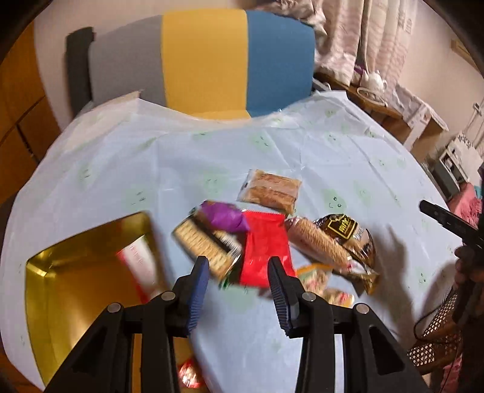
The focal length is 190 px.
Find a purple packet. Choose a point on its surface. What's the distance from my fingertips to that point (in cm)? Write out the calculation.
Where the fingertips would meet: pixel (237, 259), depth ≈ 13.1 cm
Purple packet: pixel (226, 217), depth ≈ 21.9 cm
Forward = object depth - fingertip depth = 21.9 - 13.1 = 8.8 cm
Right of the fingertips ≈ -1.3 cm
Down from the fingertips ≈ -2.7 cm
Straight-line distance = √(forward² + right² + down²) = √(8.8² + (-1.3)² + (-2.7)²) = 9.3 cm
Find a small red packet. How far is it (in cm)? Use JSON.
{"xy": [268, 240], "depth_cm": 22.5}
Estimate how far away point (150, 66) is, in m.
0.564
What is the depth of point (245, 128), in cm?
40.4
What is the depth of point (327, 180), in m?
0.333
